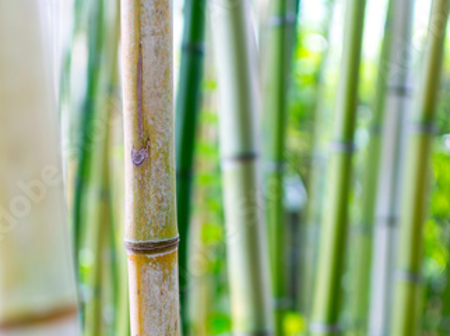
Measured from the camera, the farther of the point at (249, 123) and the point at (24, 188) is the point at (249, 123).
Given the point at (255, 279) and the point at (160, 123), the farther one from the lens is the point at (255, 279).
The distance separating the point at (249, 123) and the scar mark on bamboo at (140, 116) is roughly 359 mm.
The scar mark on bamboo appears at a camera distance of 853 mm.
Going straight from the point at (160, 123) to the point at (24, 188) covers 154 mm.
